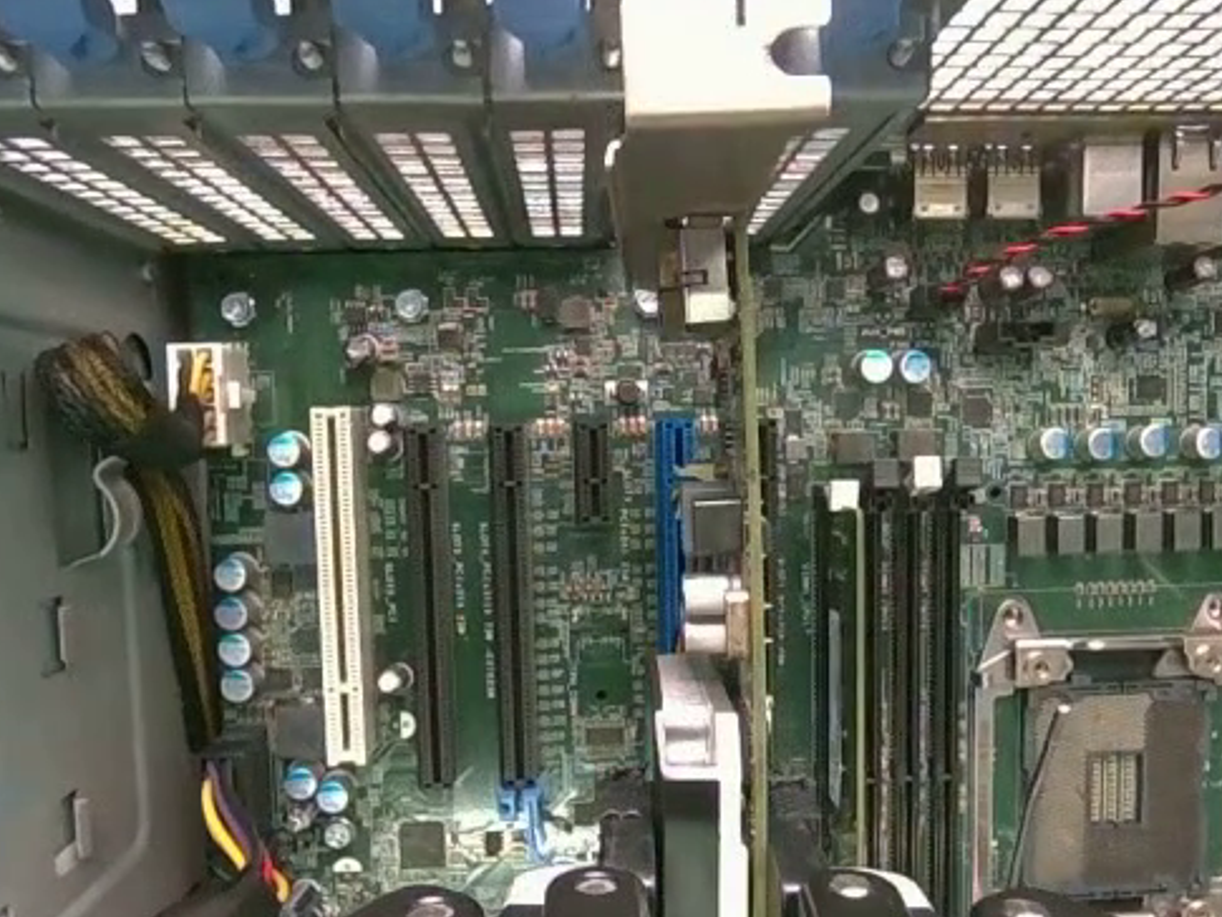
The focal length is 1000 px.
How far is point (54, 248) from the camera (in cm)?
18.8
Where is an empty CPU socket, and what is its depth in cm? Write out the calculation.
Location: (1114, 774)
Opposite edges: (1116, 896), (1120, 684)
Size in the image = sqrt((1120 - 1116)**2 + (896 - 684)**2) = 212 px
True size ~ 5.7 cm
Depth = focal length * true size / size in the image = 1000 * 5.7 / 212 = 26.9 cm
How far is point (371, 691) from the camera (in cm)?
24.4
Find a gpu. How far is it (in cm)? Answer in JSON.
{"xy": [701, 729], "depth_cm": 13.8}
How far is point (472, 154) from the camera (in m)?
0.16
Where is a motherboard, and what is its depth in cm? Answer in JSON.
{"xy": [495, 396], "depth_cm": 24.6}
